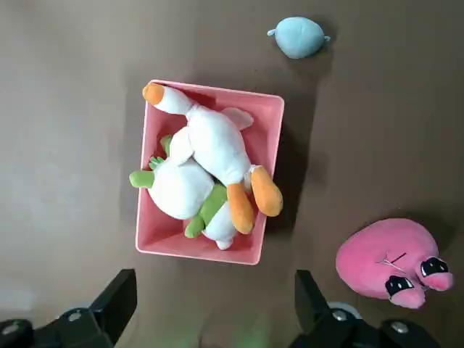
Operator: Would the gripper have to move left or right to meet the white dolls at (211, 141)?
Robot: left
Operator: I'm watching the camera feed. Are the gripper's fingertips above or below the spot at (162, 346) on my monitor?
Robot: above
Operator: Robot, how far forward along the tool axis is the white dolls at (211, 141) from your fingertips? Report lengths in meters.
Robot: ~0.343 meters
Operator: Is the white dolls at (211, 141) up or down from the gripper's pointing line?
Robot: up
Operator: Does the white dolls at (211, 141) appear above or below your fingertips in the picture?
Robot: above
